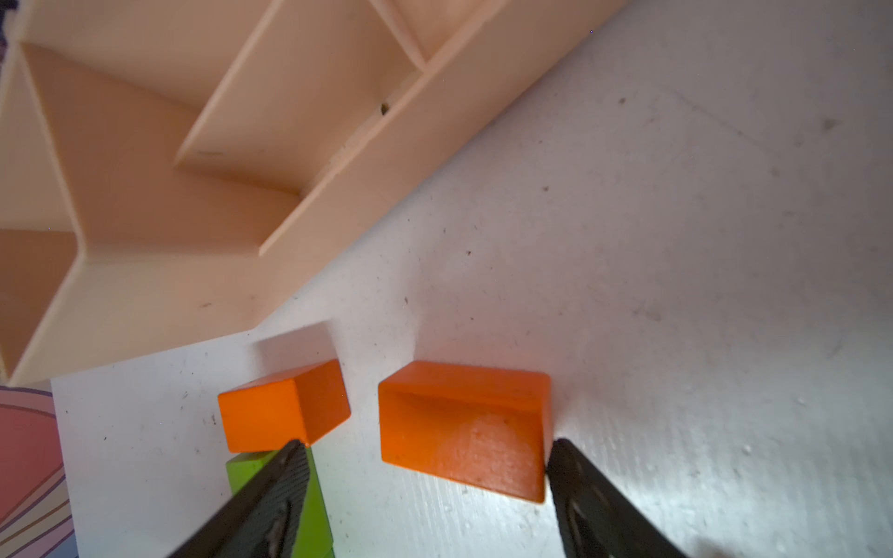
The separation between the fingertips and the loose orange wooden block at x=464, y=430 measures 0.6 in.
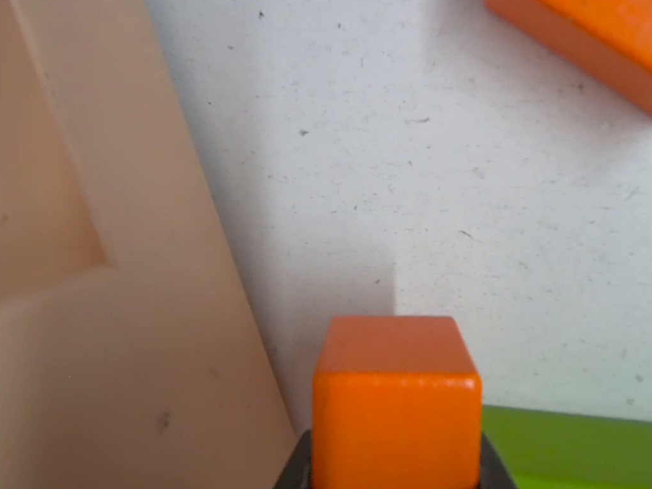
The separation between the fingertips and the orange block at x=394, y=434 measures 1.1 in.
